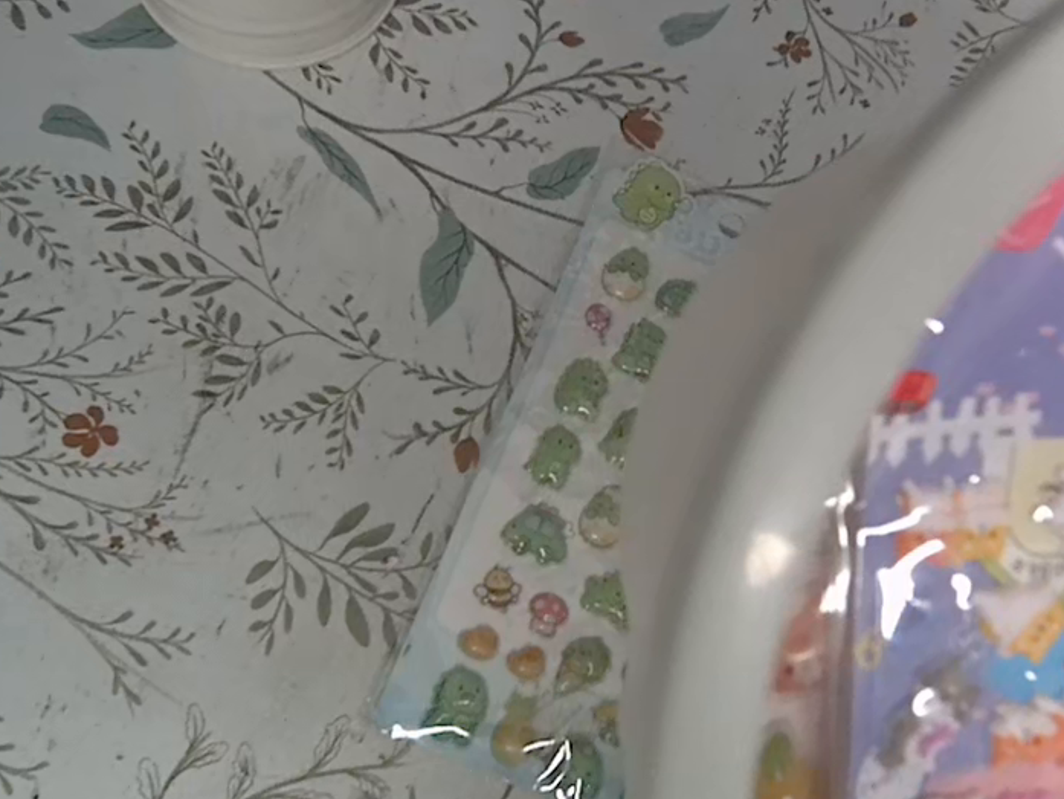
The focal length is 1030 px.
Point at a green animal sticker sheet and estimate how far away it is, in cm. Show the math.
Location: (502, 686)
Edges: (494, 762), (709, 201)
Span in pixels = √((709 − 494)² + (762 − 201)²) = 601 px
Physical span ≈ 18.8 cm
Distance = focal length × physical span / span in pixels = 1030 × 18.8 / 601 = 32.2 cm
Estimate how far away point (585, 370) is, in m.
0.331
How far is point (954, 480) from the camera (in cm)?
10.7
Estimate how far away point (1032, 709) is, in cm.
11.5
